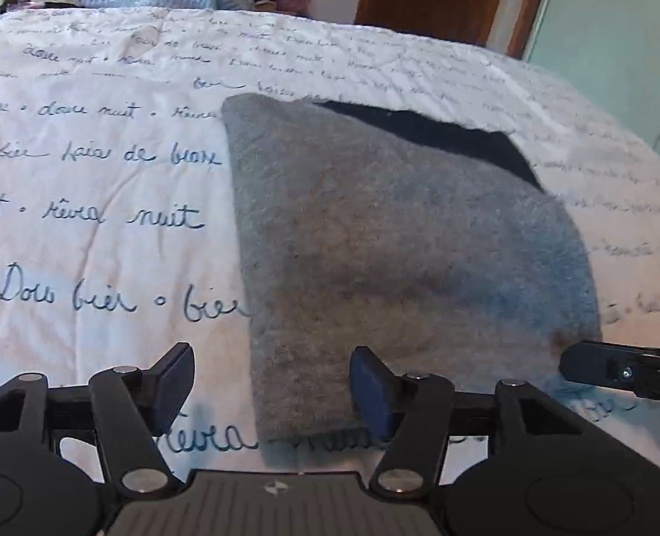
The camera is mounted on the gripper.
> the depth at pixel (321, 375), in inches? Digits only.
6.4
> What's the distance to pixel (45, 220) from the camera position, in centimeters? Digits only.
21.8
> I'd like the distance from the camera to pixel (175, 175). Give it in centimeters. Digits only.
27.3
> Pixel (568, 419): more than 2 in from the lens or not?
Yes.
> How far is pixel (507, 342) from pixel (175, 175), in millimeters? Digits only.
227
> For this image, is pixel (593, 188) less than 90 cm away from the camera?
Yes.
